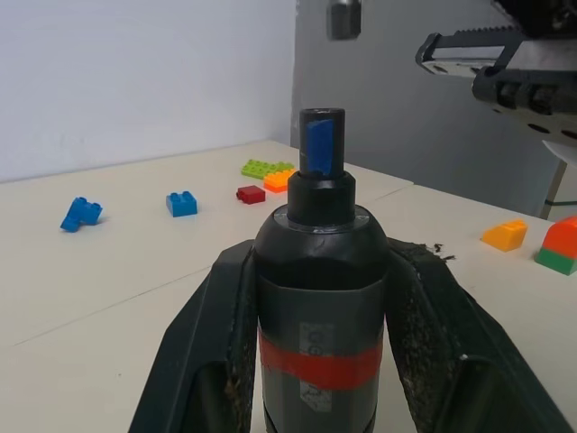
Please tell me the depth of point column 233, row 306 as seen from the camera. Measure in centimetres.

The camera is 6.7 cm from point column 233, row 306.

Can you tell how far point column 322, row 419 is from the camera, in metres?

It's about 0.088 m away.

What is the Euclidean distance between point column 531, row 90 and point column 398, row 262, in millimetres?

I'd say 53 mm.

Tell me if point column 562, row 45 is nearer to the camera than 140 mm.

Yes.

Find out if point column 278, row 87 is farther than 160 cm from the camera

No.

